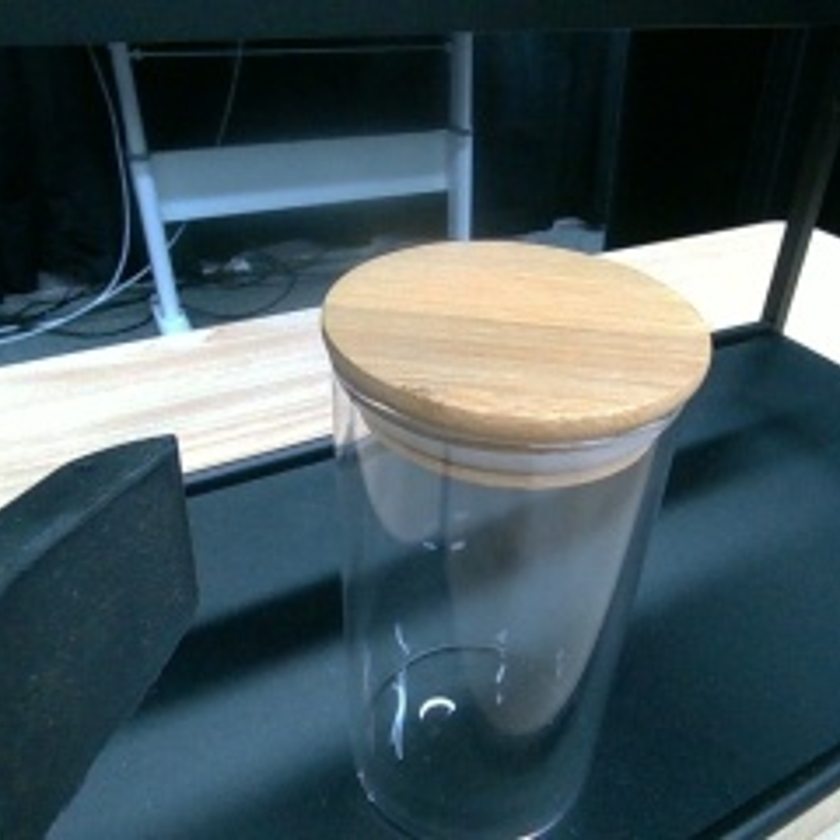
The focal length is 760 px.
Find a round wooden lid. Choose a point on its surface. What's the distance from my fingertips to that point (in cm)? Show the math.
Where the fingertips would meet: pixel (547, 471), depth ≈ 11.4 cm
Round wooden lid: pixel (523, 344), depth ≈ 12.4 cm
Forward = object depth - fingertip depth = 12.4 - 11.4 = 1.0 cm
Right of the fingertips ≈ -0.3 cm
Down from the fingertips ≈ -2.0 cm
Straight-line distance = √(forward² + right² + down²) = √(1.0² + (-0.3)² + (-2.0)²) = 2.3 cm
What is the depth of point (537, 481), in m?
0.12
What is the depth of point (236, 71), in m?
1.78
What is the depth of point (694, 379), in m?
0.12
